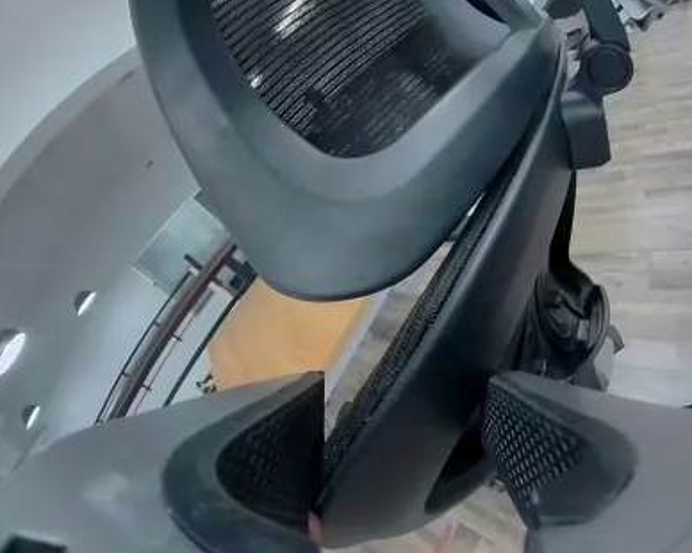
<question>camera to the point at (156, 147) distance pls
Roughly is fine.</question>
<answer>4.23 m</answer>
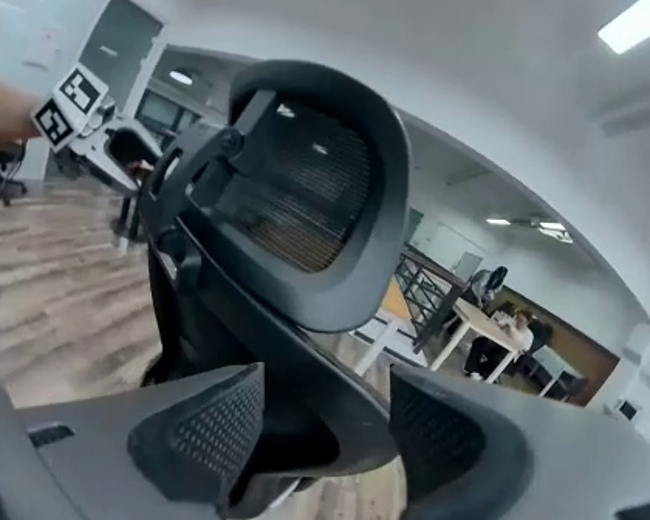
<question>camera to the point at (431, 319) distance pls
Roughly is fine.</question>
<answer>2.27 m</answer>
